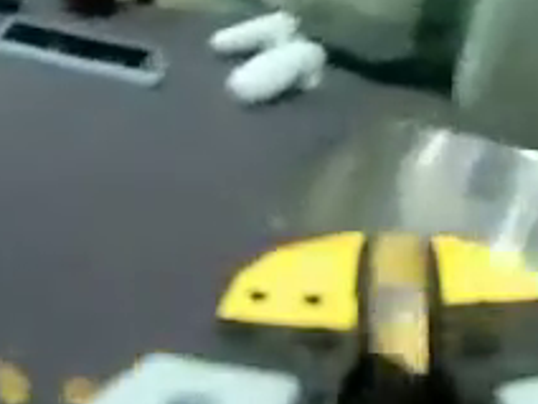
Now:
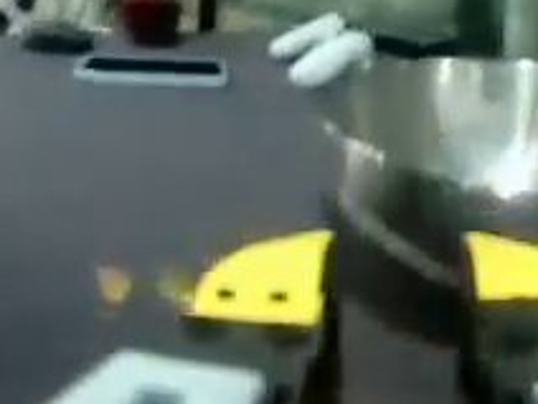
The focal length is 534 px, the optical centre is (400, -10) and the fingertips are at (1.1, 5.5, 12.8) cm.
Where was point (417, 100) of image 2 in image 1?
[396, 182]
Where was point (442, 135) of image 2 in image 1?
[407, 219]
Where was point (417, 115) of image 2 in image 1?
[393, 199]
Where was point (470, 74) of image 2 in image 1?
[460, 160]
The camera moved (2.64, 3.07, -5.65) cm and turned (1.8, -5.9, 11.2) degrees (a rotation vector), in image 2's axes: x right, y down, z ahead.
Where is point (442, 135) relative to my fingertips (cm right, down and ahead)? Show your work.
Match in image 1: (407, 219)
Lens distortion: too large to triangulate
Depth ≈ 31.6 cm
Right of the camera ≈ 2.6 cm
Down from the camera ≈ 8.9 cm
Offset = (right, down, depth) - fingertips = (2.6, 8.9, 31.6) - (1.1, 5.5, 12.8) = (1.5, 3.4, 18.8) cm
Between the fingers? no
